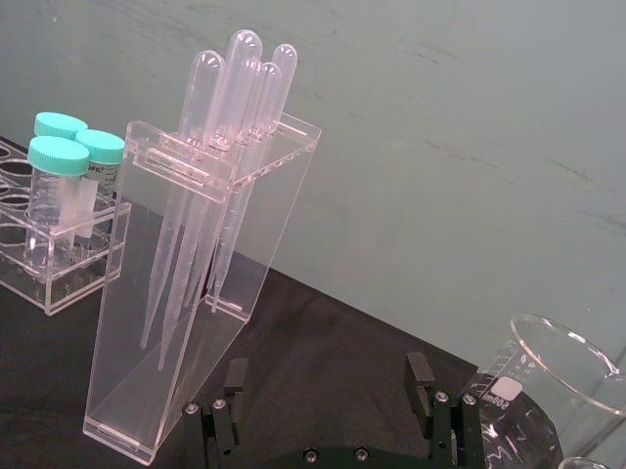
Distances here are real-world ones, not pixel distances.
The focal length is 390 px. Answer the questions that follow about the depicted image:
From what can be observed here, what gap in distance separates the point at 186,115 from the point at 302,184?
0.645 m

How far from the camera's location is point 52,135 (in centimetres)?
27.8

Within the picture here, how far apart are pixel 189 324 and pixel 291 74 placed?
15.2 cm

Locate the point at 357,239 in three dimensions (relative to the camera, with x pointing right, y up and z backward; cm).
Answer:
(9.7, -0.8, -81.3)

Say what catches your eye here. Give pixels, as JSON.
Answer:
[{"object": "large graduated beaker", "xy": [548, 392]}]

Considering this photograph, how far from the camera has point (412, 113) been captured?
683 mm

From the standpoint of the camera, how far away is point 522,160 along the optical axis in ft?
2.167

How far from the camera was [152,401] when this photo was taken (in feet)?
0.671

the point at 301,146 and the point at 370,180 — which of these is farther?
the point at 370,180

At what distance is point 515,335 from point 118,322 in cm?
25.1

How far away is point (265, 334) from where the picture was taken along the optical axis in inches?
13.84

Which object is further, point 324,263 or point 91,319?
point 324,263

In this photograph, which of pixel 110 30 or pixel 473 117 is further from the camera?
pixel 110 30

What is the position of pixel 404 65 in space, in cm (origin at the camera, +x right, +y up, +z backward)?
(15.9, 29.2, -65.7)

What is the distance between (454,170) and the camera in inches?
27.58

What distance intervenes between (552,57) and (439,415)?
0.666 meters

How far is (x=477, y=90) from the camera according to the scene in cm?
63.9

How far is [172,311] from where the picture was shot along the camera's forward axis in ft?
0.588
